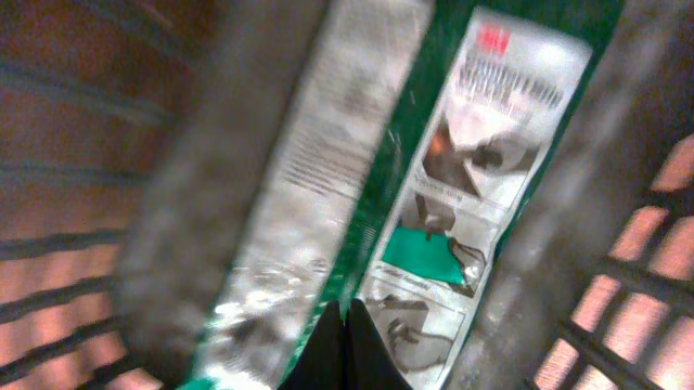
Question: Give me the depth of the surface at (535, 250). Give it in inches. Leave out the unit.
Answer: 7.0

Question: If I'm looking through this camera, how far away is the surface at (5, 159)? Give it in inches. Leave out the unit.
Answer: 5.1

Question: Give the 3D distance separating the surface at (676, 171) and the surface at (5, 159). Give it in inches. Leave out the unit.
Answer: 10.7

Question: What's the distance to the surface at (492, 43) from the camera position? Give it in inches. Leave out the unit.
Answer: 6.8

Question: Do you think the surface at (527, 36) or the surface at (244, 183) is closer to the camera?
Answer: surface at (527, 36)

